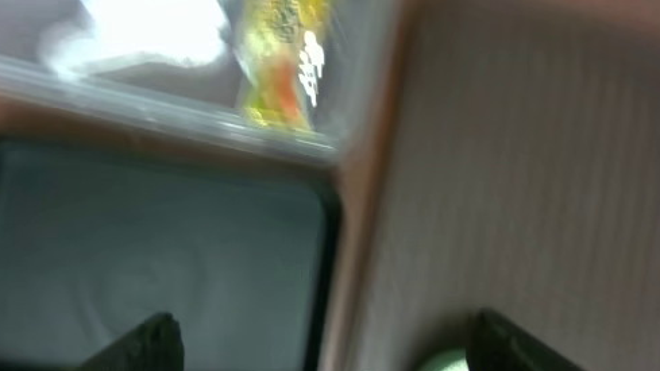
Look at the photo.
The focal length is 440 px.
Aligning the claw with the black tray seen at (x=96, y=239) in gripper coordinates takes 16.7 centimeters to the left and 11.2 centimeters down.
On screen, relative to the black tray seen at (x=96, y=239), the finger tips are lower.
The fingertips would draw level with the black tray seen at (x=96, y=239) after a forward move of 20.2 centimeters.
